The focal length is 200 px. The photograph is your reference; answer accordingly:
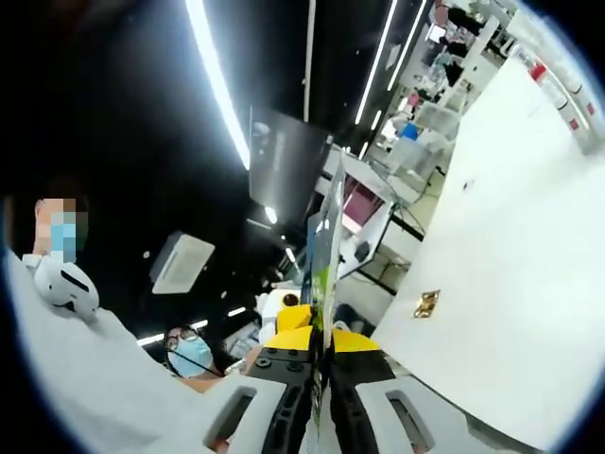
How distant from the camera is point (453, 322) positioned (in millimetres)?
242

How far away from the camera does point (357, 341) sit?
0.287ft

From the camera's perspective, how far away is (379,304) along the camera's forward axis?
172.9 cm

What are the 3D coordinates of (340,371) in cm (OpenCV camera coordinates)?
(1.0, 5.2, 6.5)

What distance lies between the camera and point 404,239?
196.9cm

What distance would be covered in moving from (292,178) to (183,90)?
1.56 m

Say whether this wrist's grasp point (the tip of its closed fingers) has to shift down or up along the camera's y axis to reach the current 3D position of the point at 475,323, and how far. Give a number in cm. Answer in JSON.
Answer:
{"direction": "down", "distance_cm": 6.4}

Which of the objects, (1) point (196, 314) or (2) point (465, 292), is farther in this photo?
(1) point (196, 314)

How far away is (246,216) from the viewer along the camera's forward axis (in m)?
3.43

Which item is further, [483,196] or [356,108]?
[356,108]

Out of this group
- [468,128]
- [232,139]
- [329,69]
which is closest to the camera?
[468,128]

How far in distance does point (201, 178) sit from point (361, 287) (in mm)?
2185

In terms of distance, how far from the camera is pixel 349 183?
29.05 inches

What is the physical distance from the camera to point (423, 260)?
0.49 m

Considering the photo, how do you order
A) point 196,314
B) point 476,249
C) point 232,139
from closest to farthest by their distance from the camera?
point 476,249, point 232,139, point 196,314

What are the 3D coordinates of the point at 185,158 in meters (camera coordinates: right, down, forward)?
(-1.400, -0.850, 1.698)

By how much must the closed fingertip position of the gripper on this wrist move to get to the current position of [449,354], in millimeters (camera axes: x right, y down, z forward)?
(181, 113, 74)

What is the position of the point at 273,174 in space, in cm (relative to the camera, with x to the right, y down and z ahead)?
(-18.8, -28.1, 85.0)

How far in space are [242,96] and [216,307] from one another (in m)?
4.20

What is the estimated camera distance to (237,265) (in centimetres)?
410.9

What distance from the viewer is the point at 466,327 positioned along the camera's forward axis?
20.5 cm

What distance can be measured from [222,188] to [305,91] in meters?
2.05

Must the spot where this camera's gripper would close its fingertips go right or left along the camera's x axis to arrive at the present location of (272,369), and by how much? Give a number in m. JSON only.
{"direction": "left", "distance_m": 0.028}

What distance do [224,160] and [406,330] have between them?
2615 mm

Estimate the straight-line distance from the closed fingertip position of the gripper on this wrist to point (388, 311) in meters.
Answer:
0.44

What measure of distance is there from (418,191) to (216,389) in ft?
11.46
